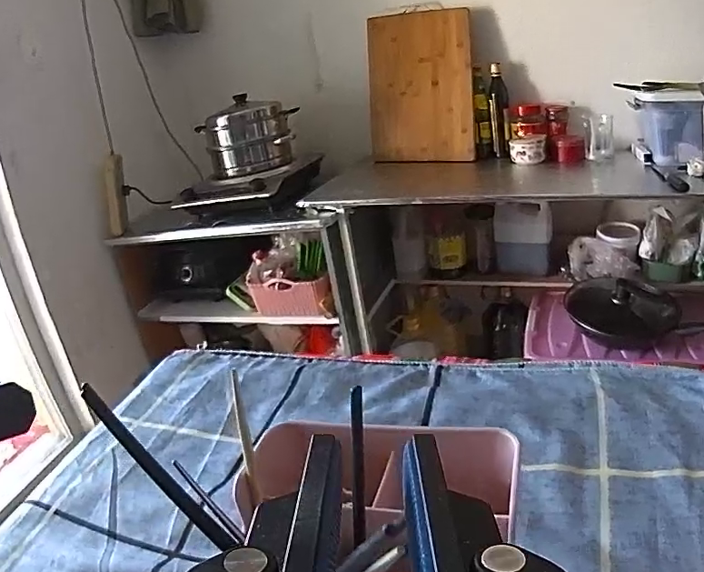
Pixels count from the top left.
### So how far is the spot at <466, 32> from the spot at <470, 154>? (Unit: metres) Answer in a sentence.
The distance is about 0.34 m.

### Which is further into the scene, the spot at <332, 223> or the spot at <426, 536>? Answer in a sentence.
The spot at <332, 223> is more distant.

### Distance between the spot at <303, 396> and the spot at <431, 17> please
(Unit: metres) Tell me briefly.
Looks like 1.24 m.

